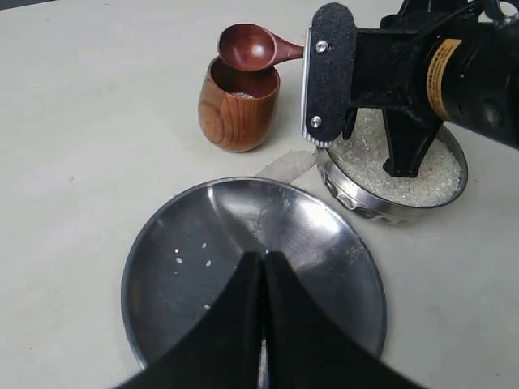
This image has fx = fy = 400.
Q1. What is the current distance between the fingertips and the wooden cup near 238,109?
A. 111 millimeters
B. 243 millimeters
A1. B

